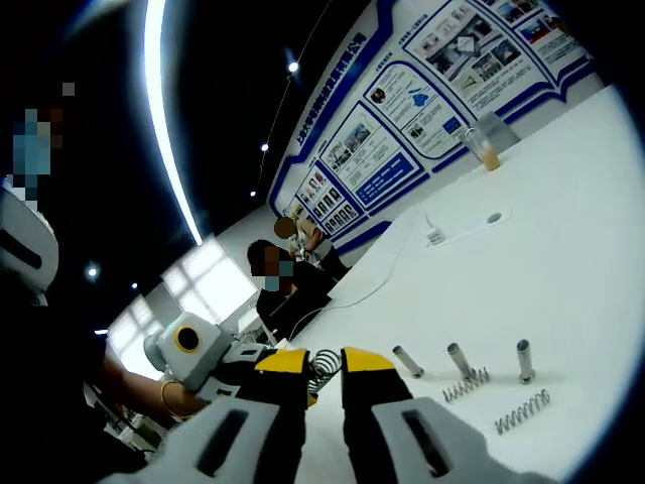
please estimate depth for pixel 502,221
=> 326 mm or so.
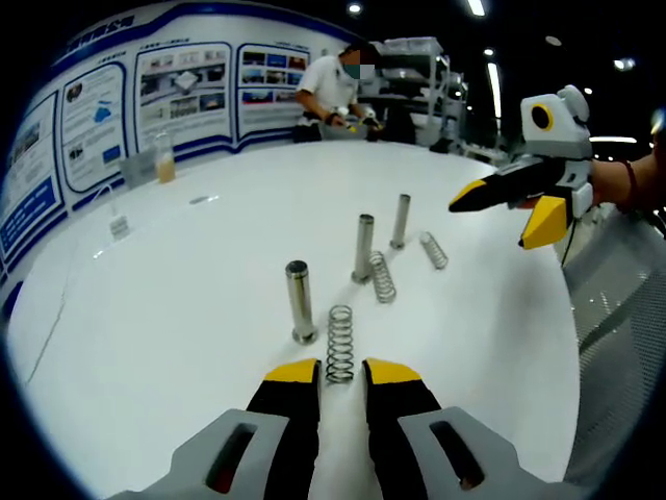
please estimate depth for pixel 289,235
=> 249 mm or so.
